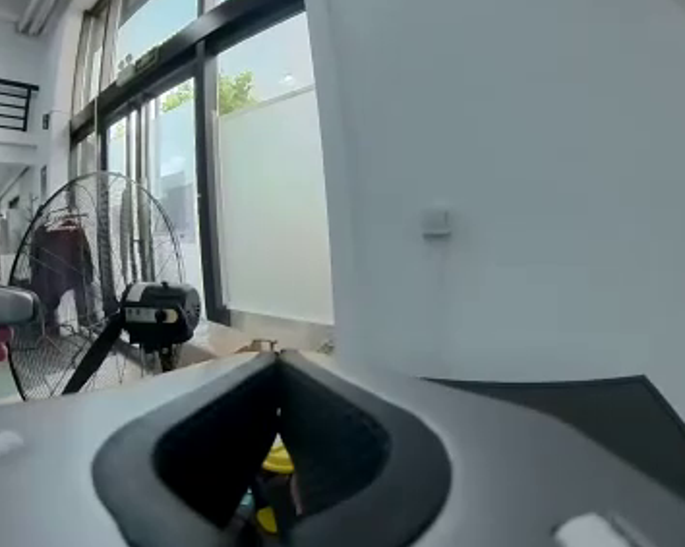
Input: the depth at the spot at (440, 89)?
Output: around 0.8 metres
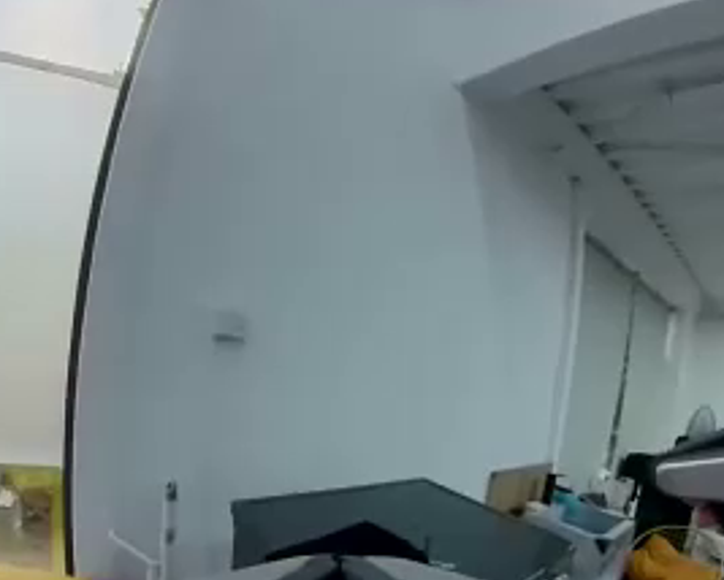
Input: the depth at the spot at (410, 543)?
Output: around 0.6 metres
